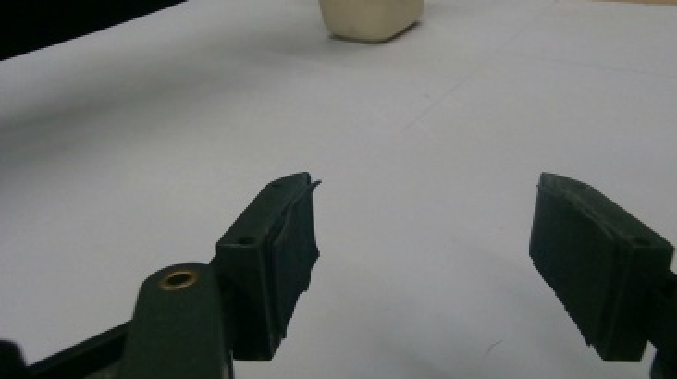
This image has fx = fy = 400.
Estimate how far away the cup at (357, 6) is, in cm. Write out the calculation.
Real size ≈ 9.5 cm
Edges: (320, 6), (422, 6)
Size in the image = 422 - 320 = 102 px
Depth = focal length · real size / size in the image = 400 · 9.5 / 102 = 37.3 cm
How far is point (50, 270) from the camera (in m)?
0.192
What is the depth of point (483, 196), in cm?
19.6
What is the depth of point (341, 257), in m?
0.177
